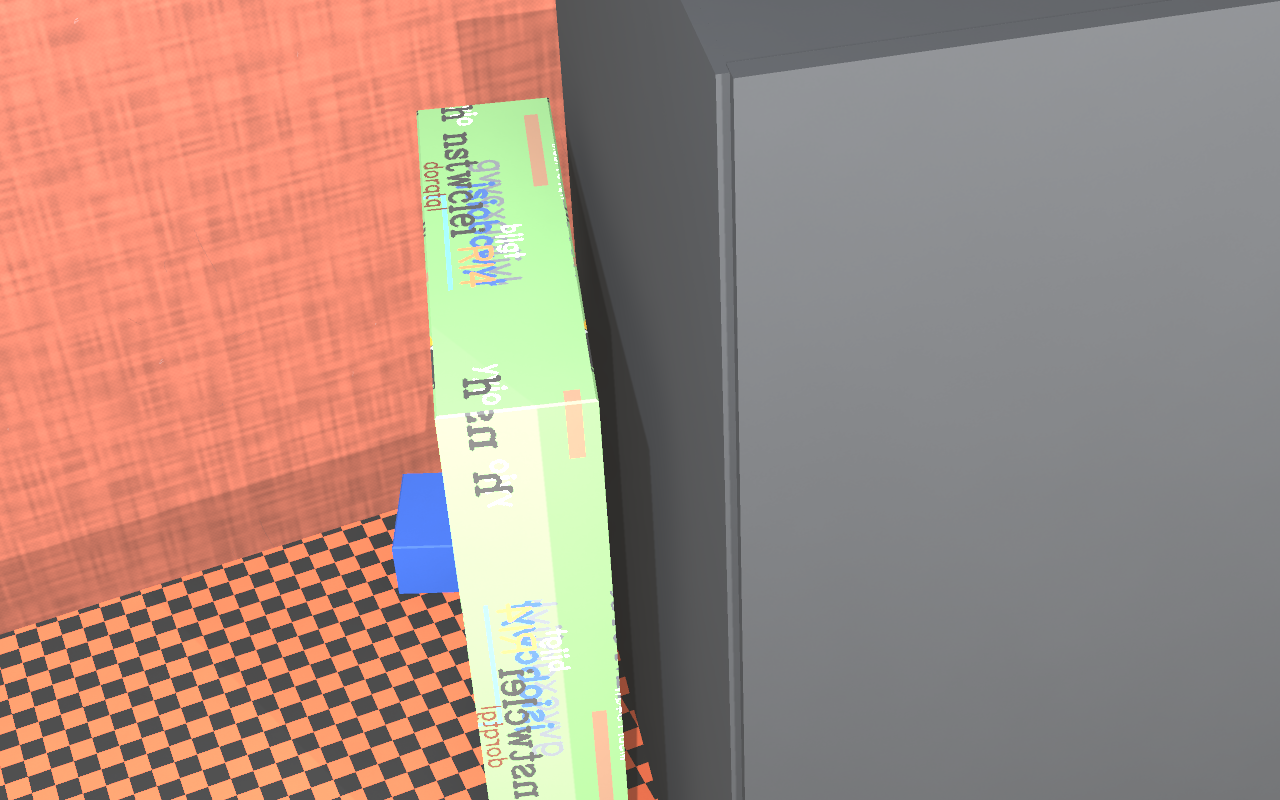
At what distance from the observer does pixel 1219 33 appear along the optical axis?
49.5cm

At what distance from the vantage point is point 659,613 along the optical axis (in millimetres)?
761

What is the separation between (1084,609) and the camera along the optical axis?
619 mm

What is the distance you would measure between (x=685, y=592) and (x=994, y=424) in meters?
0.156

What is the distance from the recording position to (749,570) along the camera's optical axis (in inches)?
22.77

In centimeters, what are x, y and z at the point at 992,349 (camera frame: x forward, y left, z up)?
(54.4, -9.7, 1.4)

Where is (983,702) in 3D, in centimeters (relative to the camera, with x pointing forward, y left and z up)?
(63.7, -11.1, -9.8)

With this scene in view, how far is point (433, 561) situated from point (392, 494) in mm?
398

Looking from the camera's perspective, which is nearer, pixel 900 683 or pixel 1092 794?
pixel 900 683

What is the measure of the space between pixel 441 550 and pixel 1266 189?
0.526 metres

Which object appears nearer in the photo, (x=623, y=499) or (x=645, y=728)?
(x=623, y=499)

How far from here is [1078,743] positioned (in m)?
0.660

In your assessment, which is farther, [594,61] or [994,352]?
[594,61]

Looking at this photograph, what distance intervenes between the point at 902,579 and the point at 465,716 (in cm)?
37.4

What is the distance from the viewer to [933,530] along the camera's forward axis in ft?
1.914

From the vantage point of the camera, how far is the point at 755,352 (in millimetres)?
528

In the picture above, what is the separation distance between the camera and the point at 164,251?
3.862 feet

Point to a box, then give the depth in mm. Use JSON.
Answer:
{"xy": [521, 452], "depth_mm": 646}
